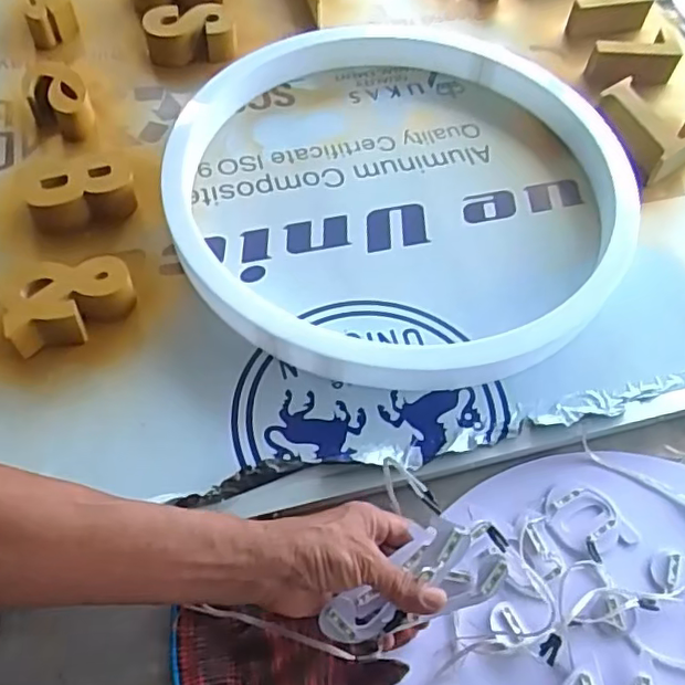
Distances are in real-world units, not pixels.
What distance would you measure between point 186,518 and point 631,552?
14.91 inches

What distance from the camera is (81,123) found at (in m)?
0.737

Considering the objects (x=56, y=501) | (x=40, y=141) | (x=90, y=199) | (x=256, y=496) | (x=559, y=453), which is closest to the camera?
(x=56, y=501)

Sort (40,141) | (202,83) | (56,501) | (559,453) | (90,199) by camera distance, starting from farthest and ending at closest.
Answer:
(202,83)
(40,141)
(90,199)
(559,453)
(56,501)

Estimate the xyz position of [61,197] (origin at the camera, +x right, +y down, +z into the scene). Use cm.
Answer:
(-28.4, -14.7, 65.3)

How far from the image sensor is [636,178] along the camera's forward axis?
29.50 inches

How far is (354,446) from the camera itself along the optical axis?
0.570 m

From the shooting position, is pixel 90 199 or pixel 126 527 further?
pixel 90 199

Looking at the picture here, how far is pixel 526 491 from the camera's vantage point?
576mm

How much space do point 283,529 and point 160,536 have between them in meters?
0.079

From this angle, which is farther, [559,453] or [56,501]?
[559,453]

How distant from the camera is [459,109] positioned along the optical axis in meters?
0.822

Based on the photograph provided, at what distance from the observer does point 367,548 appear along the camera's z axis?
0.432 metres

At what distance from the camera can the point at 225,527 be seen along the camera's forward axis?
0.409 m

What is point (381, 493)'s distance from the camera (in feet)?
1.838

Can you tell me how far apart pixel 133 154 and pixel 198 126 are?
9.4cm

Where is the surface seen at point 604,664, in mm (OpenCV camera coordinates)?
(203, 249, 501)

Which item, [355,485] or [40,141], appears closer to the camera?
[355,485]

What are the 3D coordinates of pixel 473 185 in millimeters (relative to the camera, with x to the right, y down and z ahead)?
(152, -183, 753)

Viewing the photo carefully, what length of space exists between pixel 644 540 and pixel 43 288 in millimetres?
573

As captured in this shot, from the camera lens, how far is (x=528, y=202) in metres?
0.745

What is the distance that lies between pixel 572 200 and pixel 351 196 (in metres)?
0.257

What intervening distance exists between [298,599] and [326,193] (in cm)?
45.6
